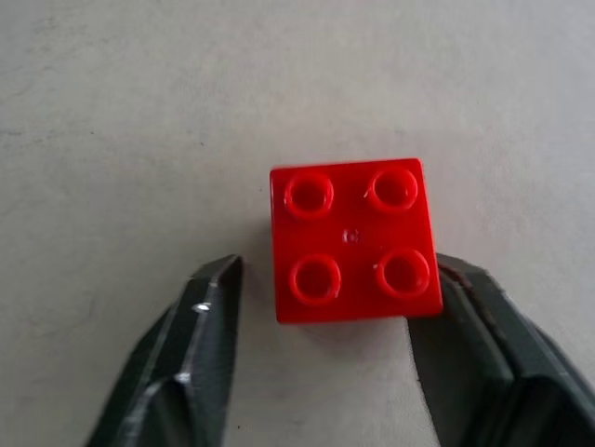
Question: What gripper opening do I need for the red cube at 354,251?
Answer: 32 millimeters

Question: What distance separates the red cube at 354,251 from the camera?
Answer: 73 millimeters

